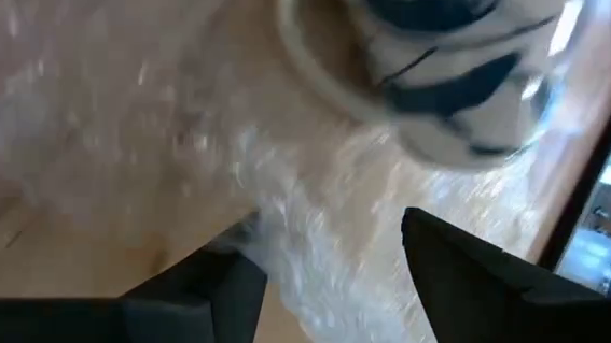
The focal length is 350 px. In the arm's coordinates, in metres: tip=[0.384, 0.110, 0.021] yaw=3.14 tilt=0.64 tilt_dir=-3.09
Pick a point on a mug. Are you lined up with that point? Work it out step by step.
Mug: pixel (433, 70)
Spot straight below the gripper: (267, 181)
Offset right in the picture ≈ 0.043 m
Offset up in the picture ≈ 0.046 m
Picture right, in the arm's axes = (cos(yaw), sin(yaw)) = (cos(3.14), sin(3.14)) = (-1.000, 0.002)
Picture up, in the arm's axes = (-sin(yaw), cos(yaw)) = (-0.002, -1.000)
Move = offset right * picture right + offset up * picture up = 0.043 * (-1.000, 0.002) + 0.046 * (-0.002, -1.000) = (-0.043, -0.046) m
Target = tip + move = (0.384, 0.110) + (-0.043, -0.046) = (0.341, 0.064) m
Length of the move = sqrt((-0.043)^2 + (-0.046)^2) = 0.063 m
Lined up (within 0.02 m)? 0.063 >= 0.02, so no
